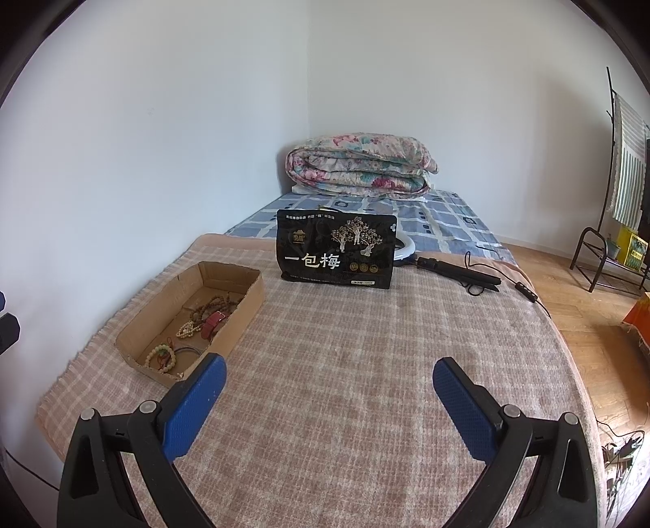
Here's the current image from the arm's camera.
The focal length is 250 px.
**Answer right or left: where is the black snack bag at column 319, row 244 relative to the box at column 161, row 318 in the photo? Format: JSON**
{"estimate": "right"}

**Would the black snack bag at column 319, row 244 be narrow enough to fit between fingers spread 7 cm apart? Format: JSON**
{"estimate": false}

